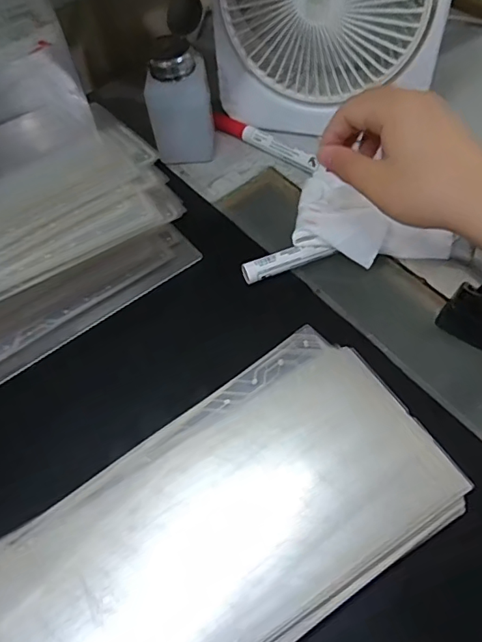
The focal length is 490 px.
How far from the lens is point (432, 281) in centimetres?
38.7

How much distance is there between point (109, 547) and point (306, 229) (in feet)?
0.859

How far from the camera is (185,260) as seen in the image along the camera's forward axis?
41.2cm

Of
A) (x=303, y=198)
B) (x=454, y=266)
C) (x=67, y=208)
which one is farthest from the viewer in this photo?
(x=303, y=198)

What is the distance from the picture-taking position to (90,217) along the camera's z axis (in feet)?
1.131

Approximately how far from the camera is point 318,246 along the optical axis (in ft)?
1.273

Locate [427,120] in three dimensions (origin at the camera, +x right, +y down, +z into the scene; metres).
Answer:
(0.109, -0.118, 0.290)

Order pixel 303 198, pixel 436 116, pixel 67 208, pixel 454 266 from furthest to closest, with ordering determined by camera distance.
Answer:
pixel 303 198
pixel 454 266
pixel 67 208
pixel 436 116

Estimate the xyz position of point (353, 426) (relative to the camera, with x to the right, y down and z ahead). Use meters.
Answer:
(0.069, 0.064, 0.302)

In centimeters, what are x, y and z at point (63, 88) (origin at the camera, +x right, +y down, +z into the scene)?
(-14.9, -19.4, 41.3)

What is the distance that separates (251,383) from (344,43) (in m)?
0.292

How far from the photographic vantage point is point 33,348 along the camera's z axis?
0.376 meters

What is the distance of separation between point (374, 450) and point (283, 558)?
0.081 meters

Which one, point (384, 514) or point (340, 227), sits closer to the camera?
point (384, 514)

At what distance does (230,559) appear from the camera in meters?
0.266

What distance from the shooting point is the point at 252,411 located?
12.41 inches

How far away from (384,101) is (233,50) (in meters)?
0.198

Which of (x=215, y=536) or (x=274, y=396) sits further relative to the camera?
(x=274, y=396)

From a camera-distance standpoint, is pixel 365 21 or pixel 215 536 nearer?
pixel 215 536

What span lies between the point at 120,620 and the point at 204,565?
0.165 feet

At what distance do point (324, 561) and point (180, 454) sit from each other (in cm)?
10.2

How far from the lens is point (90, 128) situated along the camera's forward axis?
0.385m

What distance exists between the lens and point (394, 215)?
0.322 m
